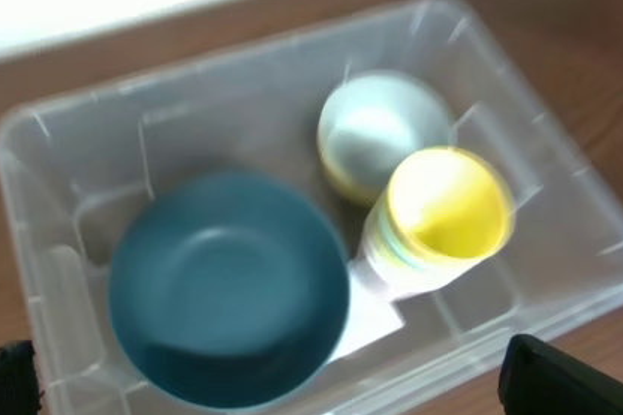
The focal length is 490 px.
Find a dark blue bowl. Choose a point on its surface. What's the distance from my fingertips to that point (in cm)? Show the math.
Where the fingertips would meet: at (255, 363), depth ≈ 9.5 cm
Dark blue bowl: at (231, 277), depth ≈ 39.1 cm
Ahead = object depth - fingertip depth = 39.1 - 9.5 = 29.6 cm
Right of the fingertips ≈ -2.3 cm
Down from the fingertips ≈ 3.5 cm
Distance = sqrt(ahead^2 + right^2 + down^2) = sqrt(29.6^2 + (-2.3)^2 + 3.5^2) = 29.9 cm
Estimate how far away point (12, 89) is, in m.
0.514
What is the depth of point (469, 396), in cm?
40.3
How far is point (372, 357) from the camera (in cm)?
41.1
